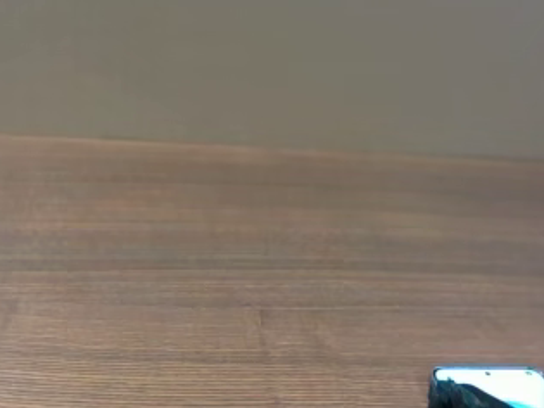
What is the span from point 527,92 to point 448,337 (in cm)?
38.3

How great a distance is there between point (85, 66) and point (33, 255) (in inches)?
9.64

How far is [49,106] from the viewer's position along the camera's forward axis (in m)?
0.578

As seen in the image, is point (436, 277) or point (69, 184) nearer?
point (436, 277)

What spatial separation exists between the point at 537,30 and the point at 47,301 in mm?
564

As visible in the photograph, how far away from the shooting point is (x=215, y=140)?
2.078ft

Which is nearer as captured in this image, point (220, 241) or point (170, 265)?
point (170, 265)

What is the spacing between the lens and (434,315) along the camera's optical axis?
41.9 cm

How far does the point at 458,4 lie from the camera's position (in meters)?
0.606

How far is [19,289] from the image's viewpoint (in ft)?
1.197

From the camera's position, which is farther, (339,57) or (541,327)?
(339,57)

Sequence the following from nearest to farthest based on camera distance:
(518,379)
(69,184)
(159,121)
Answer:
(518,379) < (69,184) < (159,121)

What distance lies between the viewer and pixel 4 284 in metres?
0.367

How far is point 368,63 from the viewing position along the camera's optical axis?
24.43 inches

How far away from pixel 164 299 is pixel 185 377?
0.236 feet

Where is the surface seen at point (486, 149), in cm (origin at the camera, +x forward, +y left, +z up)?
(70.3, -24.5, 6.3)

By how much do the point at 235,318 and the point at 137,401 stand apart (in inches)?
3.80

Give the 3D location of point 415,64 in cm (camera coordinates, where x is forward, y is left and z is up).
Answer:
(63.1, -14.9, 14.8)

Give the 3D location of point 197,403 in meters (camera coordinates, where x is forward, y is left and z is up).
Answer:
(0.310, 0.042, -0.112)

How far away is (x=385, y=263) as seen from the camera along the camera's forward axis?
468mm

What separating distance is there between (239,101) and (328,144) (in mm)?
118

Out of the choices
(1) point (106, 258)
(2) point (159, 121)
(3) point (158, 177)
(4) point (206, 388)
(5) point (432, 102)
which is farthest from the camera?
(5) point (432, 102)

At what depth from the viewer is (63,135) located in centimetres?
59.6
